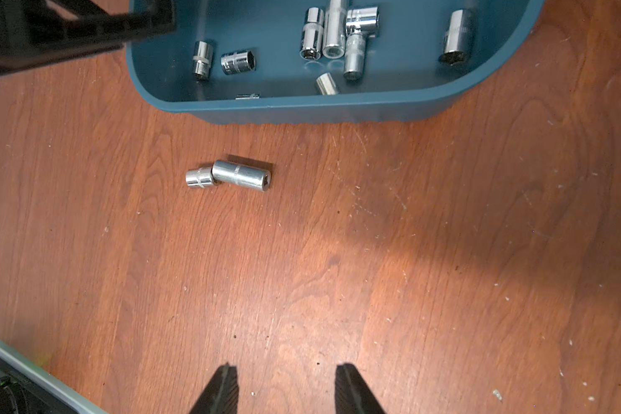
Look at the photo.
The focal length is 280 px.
In the camera's frame, what displacement brings the small chrome socket located at [458, 38] to where the long chrome cylindrical socket located at [313, 19] is? Give left/right, up/down and forward/back. [mm] Count right and down and forward as positive.

-88, -33, 33

So in this shot, is the small chrome socket located at [458, 38] right or left of the shallow teal-blue plastic storage box located at [240, 12]?

right

